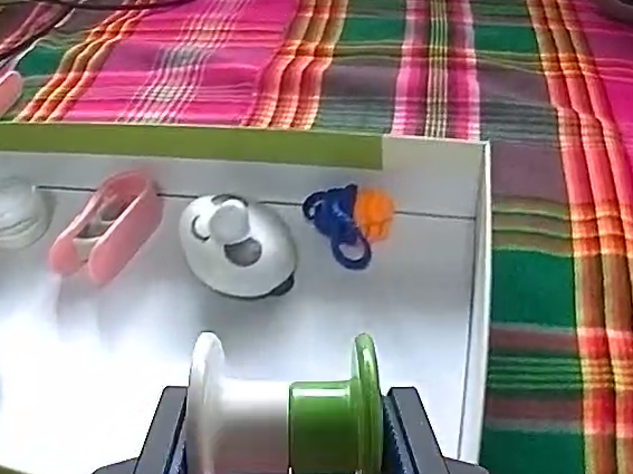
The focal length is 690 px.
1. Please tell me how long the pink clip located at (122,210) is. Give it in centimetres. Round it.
5 centimetres.
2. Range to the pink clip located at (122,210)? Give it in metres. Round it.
0.26 metres.
